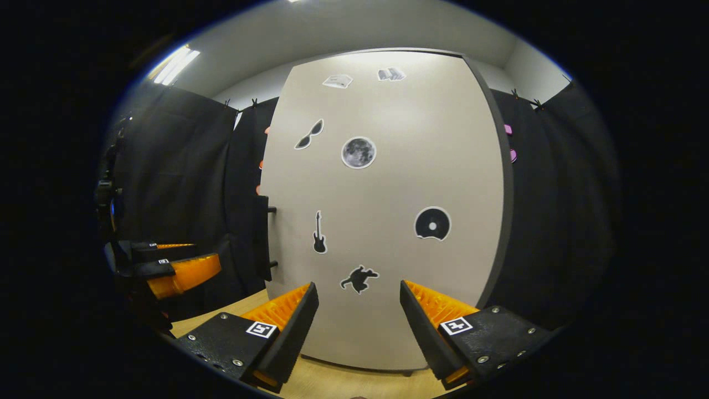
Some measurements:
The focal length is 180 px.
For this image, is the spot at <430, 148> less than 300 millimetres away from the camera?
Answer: yes
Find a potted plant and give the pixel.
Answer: no potted plant visible
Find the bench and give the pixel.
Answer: bench not found
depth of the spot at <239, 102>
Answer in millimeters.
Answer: 1156 millimetres
